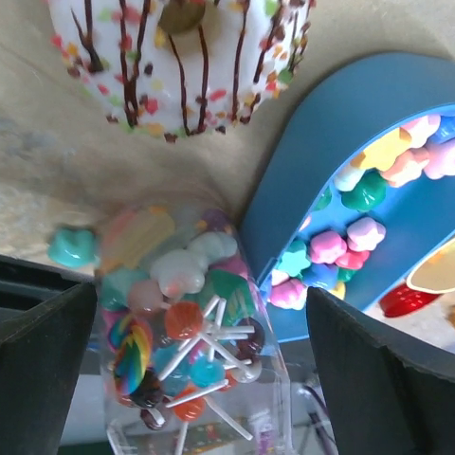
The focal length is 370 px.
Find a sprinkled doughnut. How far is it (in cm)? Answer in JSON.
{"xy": [173, 68], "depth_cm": 9.7}
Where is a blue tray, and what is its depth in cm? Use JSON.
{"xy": [382, 90], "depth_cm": 12.6}
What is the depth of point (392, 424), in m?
0.08
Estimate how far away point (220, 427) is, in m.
0.12
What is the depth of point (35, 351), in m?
0.10
